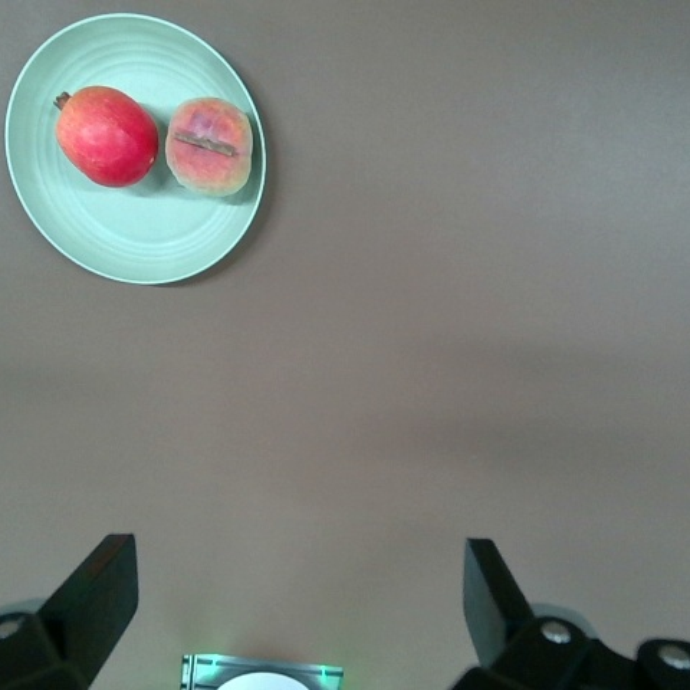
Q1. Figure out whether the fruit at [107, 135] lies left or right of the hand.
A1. left

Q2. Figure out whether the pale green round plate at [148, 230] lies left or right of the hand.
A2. left

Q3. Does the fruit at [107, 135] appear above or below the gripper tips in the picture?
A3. above

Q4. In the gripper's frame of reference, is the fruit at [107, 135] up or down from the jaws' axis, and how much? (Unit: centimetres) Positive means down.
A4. -19.5

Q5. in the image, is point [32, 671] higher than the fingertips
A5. no

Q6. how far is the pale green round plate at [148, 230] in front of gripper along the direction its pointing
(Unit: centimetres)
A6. 38.1

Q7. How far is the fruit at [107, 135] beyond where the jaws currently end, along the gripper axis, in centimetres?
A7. 30.2

